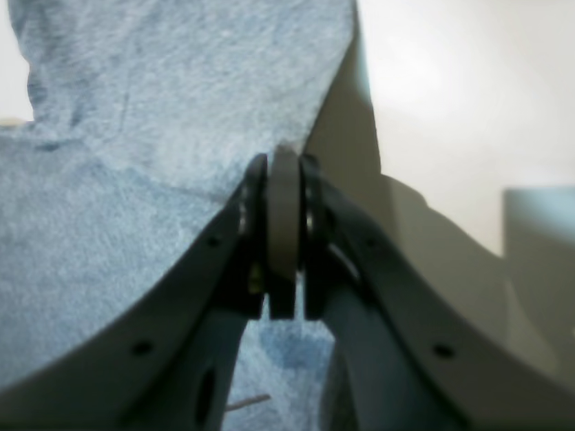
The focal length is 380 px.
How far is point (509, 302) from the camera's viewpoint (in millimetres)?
138

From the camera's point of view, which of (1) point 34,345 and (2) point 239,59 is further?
(1) point 34,345

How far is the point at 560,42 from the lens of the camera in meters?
0.120

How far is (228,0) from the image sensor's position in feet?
0.567

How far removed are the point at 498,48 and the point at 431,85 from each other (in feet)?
0.079

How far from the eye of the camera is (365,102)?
5.96 inches

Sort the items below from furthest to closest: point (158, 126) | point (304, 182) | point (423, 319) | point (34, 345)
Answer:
point (34, 345) → point (158, 126) → point (304, 182) → point (423, 319)

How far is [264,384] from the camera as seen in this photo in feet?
0.540

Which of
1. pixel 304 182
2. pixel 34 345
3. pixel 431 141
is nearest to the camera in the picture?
pixel 304 182

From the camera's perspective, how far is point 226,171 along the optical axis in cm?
18.4

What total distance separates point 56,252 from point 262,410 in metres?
0.187

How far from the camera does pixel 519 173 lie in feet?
0.428

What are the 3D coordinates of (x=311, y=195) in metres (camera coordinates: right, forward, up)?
(0.006, 0.097, 0.005)

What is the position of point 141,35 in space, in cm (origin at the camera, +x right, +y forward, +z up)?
(-7.7, 19.8, 9.5)

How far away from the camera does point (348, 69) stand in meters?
0.152

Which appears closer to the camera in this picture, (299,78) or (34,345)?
(299,78)

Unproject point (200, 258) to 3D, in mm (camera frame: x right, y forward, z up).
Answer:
(-18, 80, -9)

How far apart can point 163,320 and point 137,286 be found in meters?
0.181

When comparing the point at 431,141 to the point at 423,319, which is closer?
the point at 423,319

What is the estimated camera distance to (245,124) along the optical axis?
0.178 meters

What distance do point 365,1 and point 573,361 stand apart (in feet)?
0.501

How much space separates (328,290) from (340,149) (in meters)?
0.081
